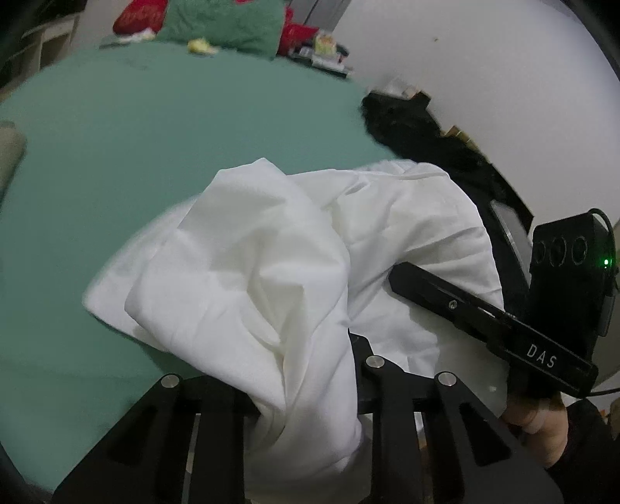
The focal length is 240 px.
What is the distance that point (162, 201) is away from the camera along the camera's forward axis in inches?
7.44

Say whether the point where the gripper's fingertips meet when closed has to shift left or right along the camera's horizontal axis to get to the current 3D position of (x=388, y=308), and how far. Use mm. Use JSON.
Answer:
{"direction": "right", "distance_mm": 54}

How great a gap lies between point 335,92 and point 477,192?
1.946 ft

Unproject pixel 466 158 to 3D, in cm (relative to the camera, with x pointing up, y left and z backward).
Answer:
(22.1, -37.5, -43.3)

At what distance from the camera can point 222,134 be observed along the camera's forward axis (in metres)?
0.286

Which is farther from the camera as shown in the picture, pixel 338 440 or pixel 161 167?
pixel 161 167

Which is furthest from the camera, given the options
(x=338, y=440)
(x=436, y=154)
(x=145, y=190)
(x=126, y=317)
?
(x=436, y=154)

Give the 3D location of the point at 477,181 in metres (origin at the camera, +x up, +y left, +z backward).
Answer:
(0.169, -0.399, -0.434)

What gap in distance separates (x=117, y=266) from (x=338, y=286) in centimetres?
15.6

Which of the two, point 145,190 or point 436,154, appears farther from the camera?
point 436,154

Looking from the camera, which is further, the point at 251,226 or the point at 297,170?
the point at 297,170

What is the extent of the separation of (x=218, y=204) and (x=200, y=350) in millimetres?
65

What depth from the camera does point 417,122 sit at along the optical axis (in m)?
0.528

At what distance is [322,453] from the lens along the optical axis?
6.3 centimetres

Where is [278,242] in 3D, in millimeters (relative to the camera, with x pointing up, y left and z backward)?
(4, 11, -97)

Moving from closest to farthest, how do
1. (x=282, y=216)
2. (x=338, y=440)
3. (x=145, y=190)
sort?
(x=338, y=440), (x=282, y=216), (x=145, y=190)

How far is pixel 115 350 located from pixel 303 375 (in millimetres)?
131

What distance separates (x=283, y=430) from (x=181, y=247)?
0.085m

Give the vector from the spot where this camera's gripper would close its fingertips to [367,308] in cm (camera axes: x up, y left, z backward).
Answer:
(0.0, -4.0, -1.7)

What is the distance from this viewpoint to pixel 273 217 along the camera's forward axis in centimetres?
10.1

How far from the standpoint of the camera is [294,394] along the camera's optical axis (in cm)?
7.0

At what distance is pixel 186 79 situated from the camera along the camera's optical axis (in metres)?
0.365

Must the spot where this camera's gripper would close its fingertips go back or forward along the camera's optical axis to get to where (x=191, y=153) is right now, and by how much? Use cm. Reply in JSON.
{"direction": "forward", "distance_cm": 11.0}

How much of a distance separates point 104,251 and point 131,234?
28 millimetres

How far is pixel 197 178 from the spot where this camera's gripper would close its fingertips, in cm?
18.3

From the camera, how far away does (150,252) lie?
0.474 ft

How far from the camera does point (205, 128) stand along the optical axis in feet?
0.918
